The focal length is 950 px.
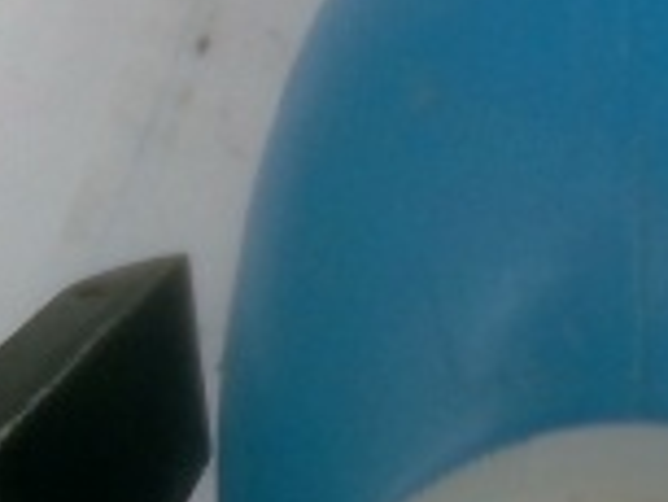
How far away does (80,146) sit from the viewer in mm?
231

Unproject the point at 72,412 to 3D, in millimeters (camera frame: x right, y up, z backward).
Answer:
(-21, -13, -80)

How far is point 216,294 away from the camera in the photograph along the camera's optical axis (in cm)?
23.0

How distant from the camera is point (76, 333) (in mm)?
87

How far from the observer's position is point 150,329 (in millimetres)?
93

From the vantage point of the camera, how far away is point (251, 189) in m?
0.22

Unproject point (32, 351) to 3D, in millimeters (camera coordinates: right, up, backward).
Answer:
(-25, -9, -84)

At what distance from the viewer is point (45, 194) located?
0.771 feet

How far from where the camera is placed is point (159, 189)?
0.23 m

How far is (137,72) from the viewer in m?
0.23

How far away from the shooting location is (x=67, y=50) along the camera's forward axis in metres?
0.23
